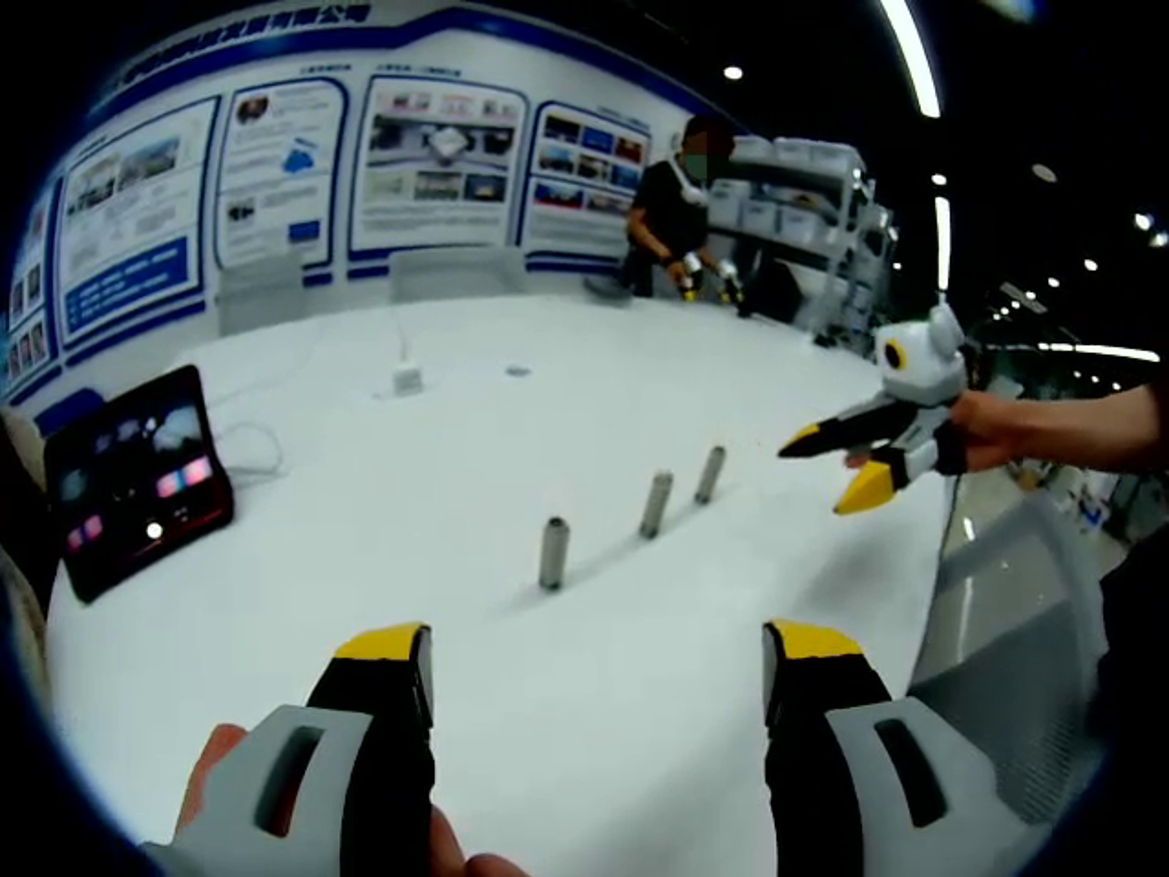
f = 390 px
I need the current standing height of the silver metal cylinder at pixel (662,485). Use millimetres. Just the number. 57
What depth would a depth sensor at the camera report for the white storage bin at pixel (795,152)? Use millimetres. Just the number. 1710
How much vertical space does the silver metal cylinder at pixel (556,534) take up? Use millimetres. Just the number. 57
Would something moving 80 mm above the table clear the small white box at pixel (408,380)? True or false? true
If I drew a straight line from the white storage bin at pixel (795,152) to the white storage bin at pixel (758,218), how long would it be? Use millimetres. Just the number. 603
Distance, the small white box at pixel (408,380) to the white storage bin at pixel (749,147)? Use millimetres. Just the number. 2834
